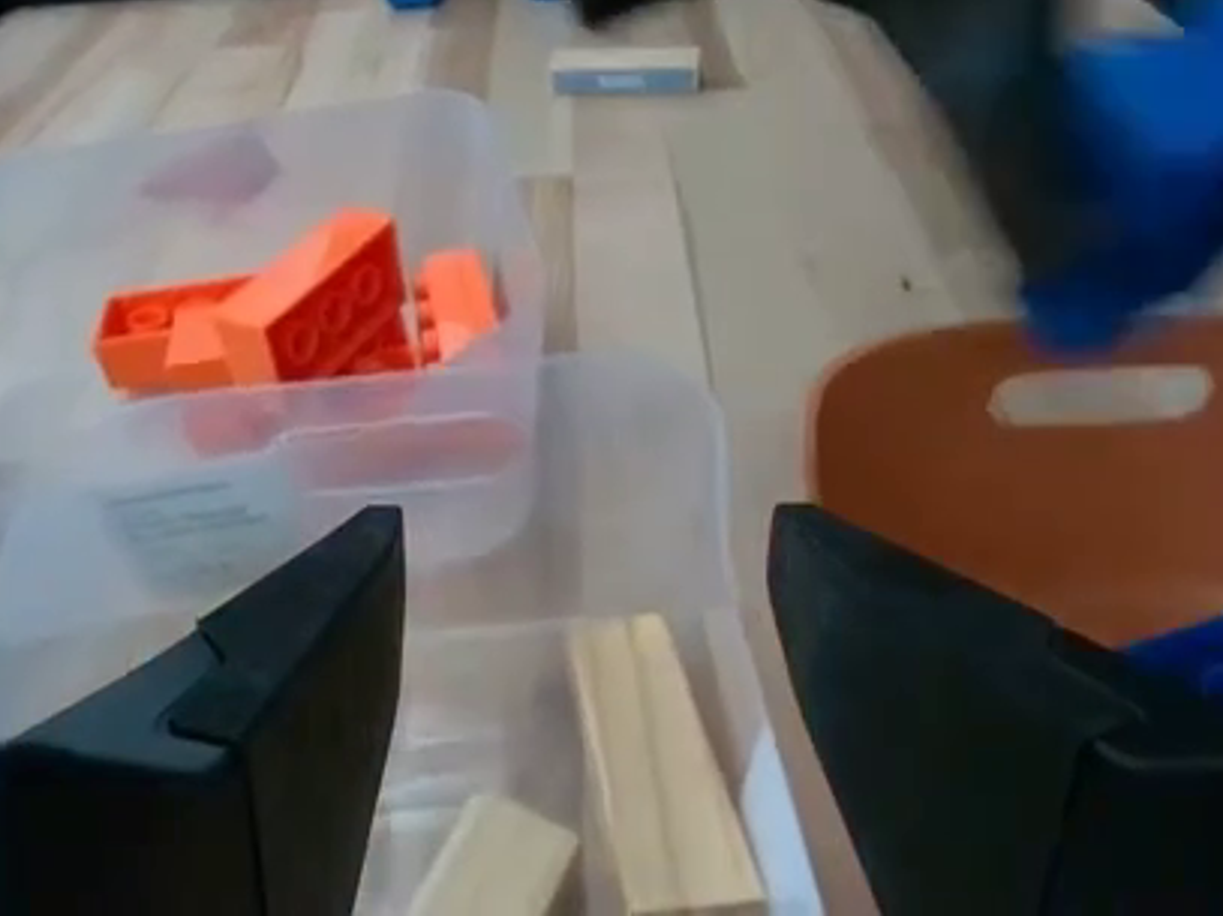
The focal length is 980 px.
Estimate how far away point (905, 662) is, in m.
0.078
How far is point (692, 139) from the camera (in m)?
0.454
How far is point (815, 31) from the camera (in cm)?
53.8
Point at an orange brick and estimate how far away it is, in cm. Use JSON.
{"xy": [136, 316], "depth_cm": 33.1}
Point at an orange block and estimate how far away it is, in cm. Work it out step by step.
Position in the image: (317, 301)
Endpoints: (281, 259), (354, 354)
Apparent size = √((354 − 281)² + (354 − 259)²) = 120 px
Real size ≈ 3.6 cm
Depth = focal length × real size / apparent size = 980 × 3.6 / 120 = 29.4 cm
